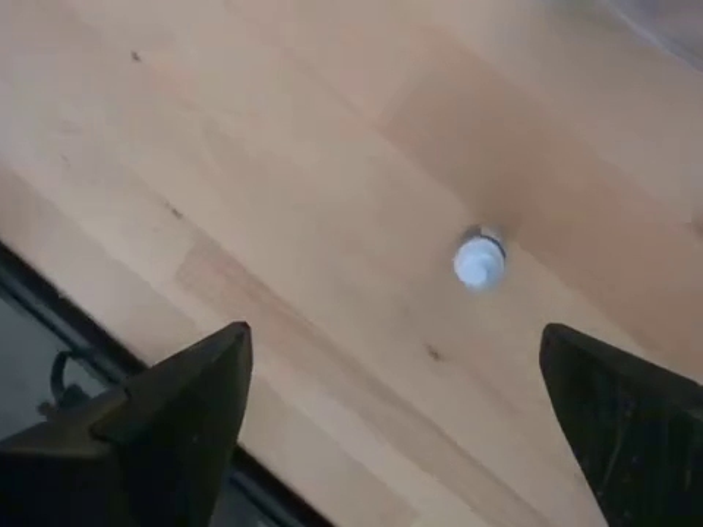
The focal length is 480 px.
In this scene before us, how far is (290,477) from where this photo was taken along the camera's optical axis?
26.7cm

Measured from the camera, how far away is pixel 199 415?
0.070m

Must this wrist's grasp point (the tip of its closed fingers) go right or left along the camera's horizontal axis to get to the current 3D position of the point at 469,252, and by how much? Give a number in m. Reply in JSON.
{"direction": "right", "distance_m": 0.029}

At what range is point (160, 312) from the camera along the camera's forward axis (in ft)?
0.855

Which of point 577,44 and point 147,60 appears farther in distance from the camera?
point 147,60

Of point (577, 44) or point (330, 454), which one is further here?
point (330, 454)

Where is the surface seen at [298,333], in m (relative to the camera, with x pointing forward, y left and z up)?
(0.240, 0.027, -0.035)

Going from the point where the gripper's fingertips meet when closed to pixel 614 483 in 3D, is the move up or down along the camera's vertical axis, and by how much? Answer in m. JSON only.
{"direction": "down", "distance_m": 0.020}

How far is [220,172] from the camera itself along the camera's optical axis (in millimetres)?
227

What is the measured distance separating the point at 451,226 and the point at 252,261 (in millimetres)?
99

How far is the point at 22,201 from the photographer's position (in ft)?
0.873

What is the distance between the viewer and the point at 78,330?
10.95 inches

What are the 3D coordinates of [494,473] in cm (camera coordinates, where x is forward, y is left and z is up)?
(23.0, -7.0, -10.3)

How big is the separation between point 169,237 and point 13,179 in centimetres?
10.1

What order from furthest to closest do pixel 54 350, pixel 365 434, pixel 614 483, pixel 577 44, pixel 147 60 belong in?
pixel 54 350, pixel 365 434, pixel 147 60, pixel 577 44, pixel 614 483

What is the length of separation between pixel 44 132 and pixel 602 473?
28.5cm

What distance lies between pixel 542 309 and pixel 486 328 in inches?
1.00

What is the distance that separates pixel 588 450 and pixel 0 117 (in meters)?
0.308

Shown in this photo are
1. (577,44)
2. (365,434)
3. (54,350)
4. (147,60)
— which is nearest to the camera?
(577,44)

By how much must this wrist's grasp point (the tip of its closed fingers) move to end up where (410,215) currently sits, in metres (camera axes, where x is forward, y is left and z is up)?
(0.098, -0.013, 0.039)

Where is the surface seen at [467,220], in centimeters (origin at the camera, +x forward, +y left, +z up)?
(20.1, -5.0, 1.8)

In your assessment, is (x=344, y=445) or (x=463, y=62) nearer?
(x=463, y=62)

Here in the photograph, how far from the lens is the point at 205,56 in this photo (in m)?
0.213

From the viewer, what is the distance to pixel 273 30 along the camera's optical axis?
20.1 centimetres

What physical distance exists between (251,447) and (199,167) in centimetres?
15.7

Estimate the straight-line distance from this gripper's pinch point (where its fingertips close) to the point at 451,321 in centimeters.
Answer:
11.1

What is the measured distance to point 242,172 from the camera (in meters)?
0.224
